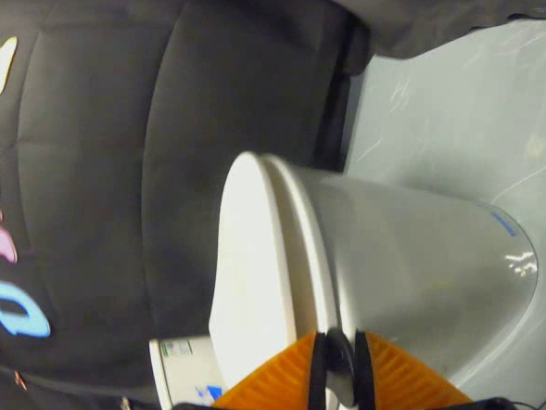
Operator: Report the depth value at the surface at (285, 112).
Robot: 0.835 m.
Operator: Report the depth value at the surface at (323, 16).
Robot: 0.738 m.
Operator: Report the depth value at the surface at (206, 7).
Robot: 0.576 m.
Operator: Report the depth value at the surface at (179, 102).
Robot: 0.688 m.
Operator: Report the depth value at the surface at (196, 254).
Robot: 0.915 m.
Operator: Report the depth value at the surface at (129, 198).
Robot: 0.741 m.
